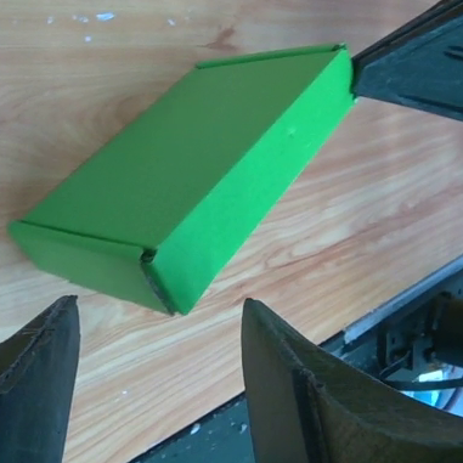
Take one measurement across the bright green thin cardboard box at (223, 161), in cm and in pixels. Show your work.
Physical size ~ 13.4 cm
Endpoints: (80, 283), (347, 56)
Size in the image = sqrt((347 - 80)**2 + (283 - 56)**2) = 350 px
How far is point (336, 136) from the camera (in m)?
0.352
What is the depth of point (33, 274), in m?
0.216
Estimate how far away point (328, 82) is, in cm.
19.8
